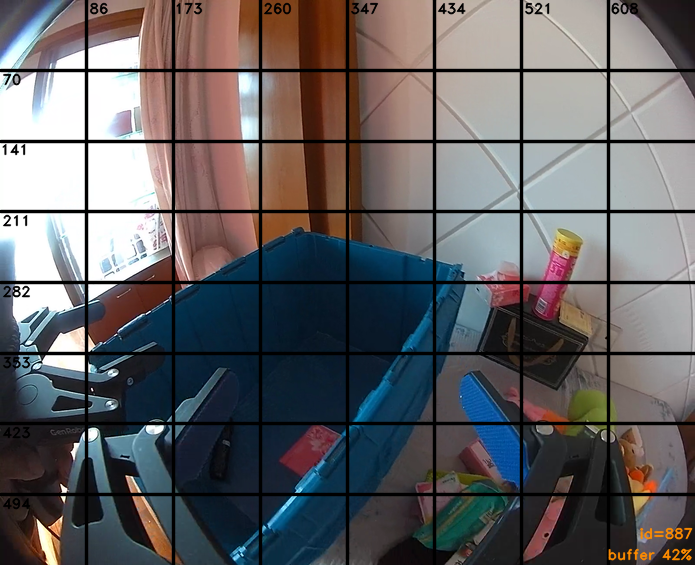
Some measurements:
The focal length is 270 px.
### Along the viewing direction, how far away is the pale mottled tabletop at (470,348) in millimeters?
696mm.

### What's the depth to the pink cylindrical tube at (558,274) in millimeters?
440mm.

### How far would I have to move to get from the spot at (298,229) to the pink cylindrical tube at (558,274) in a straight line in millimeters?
622mm.

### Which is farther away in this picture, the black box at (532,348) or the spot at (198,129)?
The spot at (198,129).

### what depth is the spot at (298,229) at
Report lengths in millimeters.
641mm.

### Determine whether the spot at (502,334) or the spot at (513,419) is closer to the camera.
The spot at (513,419).

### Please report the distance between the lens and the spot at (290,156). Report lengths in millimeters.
692mm.

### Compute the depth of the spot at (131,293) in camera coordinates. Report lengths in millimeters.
1119mm.

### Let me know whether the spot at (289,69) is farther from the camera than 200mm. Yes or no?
Yes.

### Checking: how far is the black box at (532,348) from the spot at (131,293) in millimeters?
1755mm.

